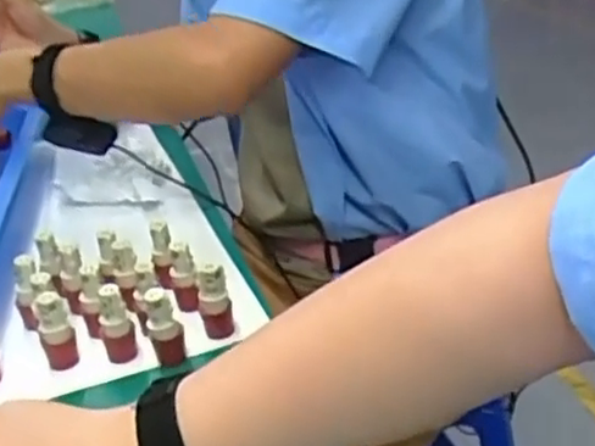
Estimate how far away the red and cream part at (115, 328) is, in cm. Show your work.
Opposite edges: (110, 283), (121, 363)
True size ≈ 5.4 cm
Size in pixels = √((121 − 110)² + (363 − 283)²) = 81 px
Focal length ≈ 820 px
Depth = focal length × true size ÷ size in pixels = 820 × 5.4 ÷ 81 = 54.7 cm
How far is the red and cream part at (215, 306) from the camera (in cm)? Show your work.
Opposite edges: (209, 263), (219, 339)
True size ≈ 5.3 cm
Size in pixels = √((219 − 209)² + (339 − 263)²) = 77 px
Depth = focal length × true size ÷ size in pixels = 820 × 5.3 ÷ 77 = 56.4 cm
